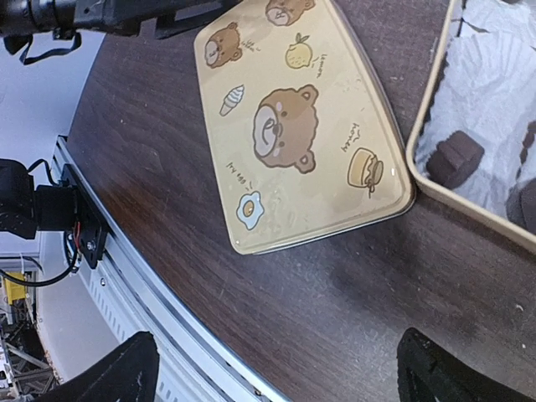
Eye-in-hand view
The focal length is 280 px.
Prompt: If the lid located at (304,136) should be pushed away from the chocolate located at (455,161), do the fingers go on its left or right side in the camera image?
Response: right

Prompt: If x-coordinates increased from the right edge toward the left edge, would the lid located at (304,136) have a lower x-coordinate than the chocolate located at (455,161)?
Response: no

